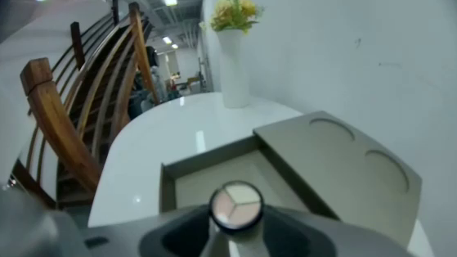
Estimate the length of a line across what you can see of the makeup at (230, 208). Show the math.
True span ≈ 5.1 cm
Edges: (212, 218), (260, 194)
Apparent span = √((260 − 212)² + (218 − 194)²) = 54 px
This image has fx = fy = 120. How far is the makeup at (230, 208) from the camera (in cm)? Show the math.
Depth = focal length × true span / apparent span = 120 × 5.1 / 54 = 11.3 cm
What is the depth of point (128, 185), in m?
0.178
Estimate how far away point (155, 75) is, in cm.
244.1
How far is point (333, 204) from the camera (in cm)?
8.8
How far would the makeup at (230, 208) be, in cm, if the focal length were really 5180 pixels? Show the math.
Depth = focal length × true span / apparent span = 5180 × 5.1 / 54 = 489.2 cm
